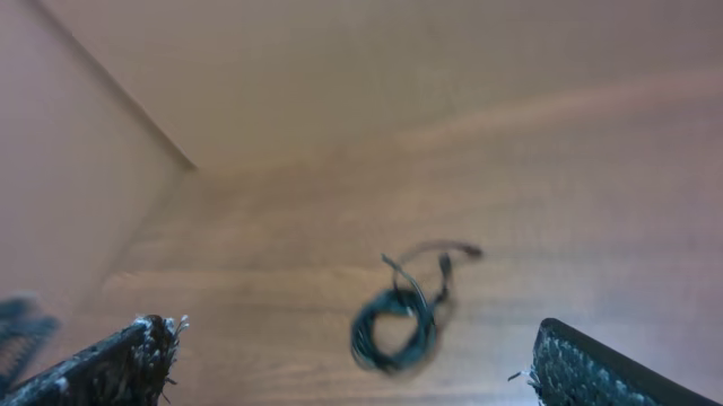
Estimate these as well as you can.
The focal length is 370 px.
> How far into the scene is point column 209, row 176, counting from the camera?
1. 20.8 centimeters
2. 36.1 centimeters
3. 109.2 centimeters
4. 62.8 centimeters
3
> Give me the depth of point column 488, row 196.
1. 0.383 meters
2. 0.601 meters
2
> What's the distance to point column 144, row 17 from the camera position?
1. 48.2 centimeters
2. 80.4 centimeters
2
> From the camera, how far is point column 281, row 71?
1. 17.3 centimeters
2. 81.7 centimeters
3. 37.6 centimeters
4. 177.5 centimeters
2
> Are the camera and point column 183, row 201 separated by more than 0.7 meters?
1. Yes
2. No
1
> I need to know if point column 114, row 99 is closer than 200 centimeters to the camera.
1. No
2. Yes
2
